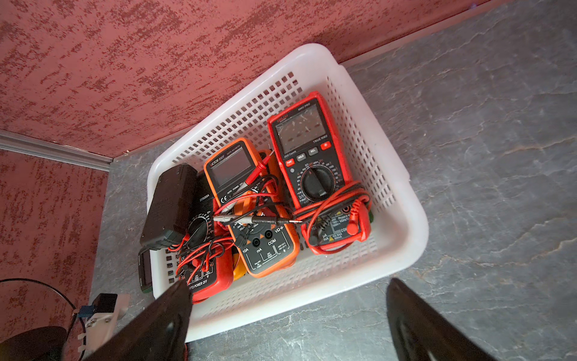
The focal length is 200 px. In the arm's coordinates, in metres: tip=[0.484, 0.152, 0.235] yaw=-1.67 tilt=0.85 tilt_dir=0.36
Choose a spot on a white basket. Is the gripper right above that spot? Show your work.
White basket: pixel (415, 218)
Spot straight below the gripper: (343, 264)
Offset right in the picture: about 0.066 m
Offset up in the picture: about 0.039 m
Picture right, in the arm's axes = (cos(yaw), sin(yaw)) = (cos(-1.67), sin(-1.67)) = (-0.099, -0.995)
Picture up, in the arm's axes = (-sin(yaw), cos(yaw)) = (0.995, -0.099)
Move = offset right * picture right + offset up * picture up = 0.066 * (-0.099, -0.995) + 0.039 * (0.995, -0.099) = (0.032, -0.070) m
Goal = tip + move = (0.484, 0.152) + (0.032, -0.070) = (0.516, 0.082) m
Distance to move = sqrt(0.032^2 + (-0.070)^2) = 0.077 m
Lined up (within 0.02 m)? 0.077 >= 0.02, so no
